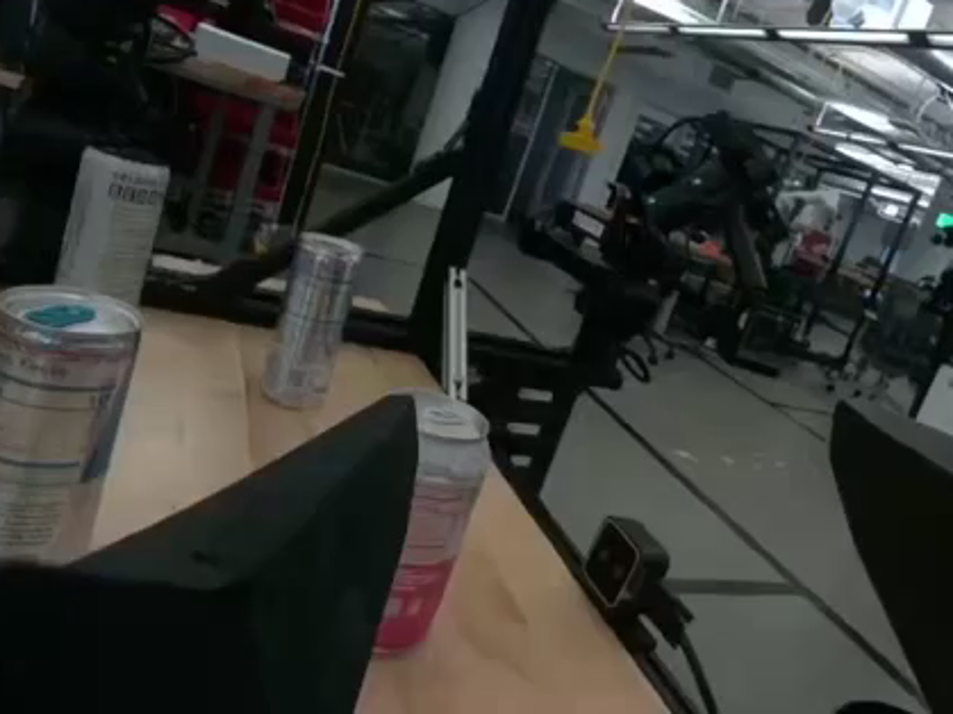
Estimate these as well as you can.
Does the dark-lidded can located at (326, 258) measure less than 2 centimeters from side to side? No
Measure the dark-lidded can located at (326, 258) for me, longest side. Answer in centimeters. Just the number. 14.0
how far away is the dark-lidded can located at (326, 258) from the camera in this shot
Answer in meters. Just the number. 0.580
